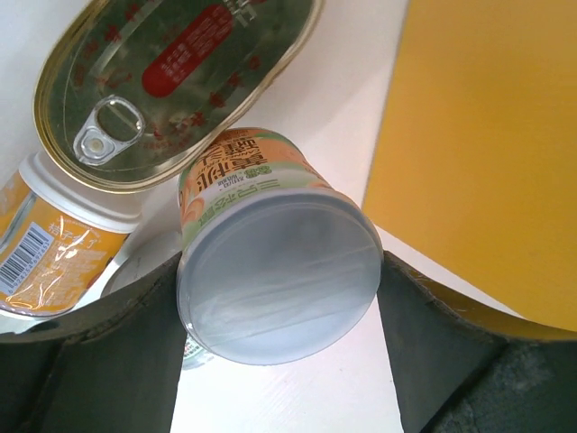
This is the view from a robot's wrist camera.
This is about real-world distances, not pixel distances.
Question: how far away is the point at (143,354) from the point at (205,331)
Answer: 31 mm

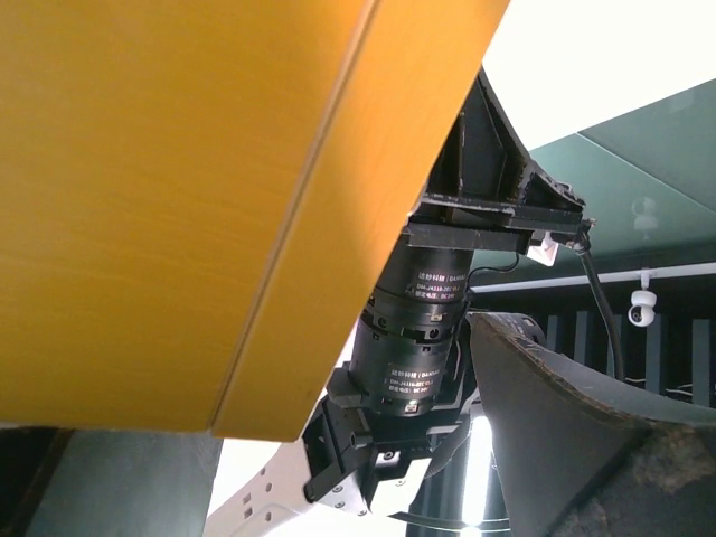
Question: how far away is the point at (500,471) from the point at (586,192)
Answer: 1231 mm

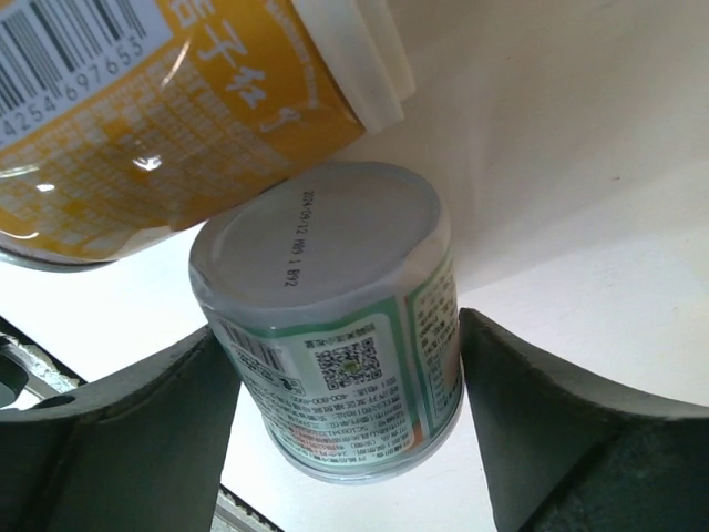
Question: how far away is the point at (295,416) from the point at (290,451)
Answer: 21 mm

